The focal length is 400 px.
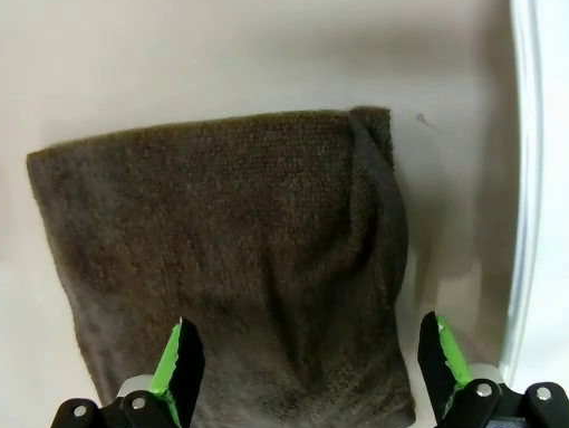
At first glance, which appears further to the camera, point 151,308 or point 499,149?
point 151,308

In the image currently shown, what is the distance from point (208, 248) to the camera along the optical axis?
15.5 centimetres

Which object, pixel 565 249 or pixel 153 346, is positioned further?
pixel 153 346

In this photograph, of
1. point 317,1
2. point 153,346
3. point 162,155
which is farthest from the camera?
point 153,346

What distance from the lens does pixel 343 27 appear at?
0.131 m

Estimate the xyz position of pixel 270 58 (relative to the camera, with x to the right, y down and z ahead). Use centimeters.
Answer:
(-0.5, -5.6, 13.9)

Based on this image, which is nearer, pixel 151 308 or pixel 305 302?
pixel 305 302

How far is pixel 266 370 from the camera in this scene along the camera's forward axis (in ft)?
0.529

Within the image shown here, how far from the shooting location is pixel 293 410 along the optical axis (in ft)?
0.536

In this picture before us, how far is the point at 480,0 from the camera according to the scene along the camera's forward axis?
0.116 metres

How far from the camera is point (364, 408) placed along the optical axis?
0.160 m

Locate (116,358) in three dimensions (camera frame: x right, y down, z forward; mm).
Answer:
(-83, 71, 181)

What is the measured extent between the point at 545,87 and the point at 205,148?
12.4 centimetres

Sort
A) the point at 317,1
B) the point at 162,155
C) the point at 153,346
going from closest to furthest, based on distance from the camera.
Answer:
1. the point at 317,1
2. the point at 162,155
3. the point at 153,346

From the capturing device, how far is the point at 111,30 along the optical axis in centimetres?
14.9

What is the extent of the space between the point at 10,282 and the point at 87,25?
0.159 meters

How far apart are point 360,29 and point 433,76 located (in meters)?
0.030

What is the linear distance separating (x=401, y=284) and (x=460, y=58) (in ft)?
0.274

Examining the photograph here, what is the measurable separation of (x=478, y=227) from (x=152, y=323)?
0.463 ft

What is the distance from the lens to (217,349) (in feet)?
0.546

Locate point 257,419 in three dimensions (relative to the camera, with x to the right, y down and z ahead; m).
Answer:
(-0.013, 0.094, 0.171)

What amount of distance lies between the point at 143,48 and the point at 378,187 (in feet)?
0.349

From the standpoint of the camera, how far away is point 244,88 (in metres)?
0.144
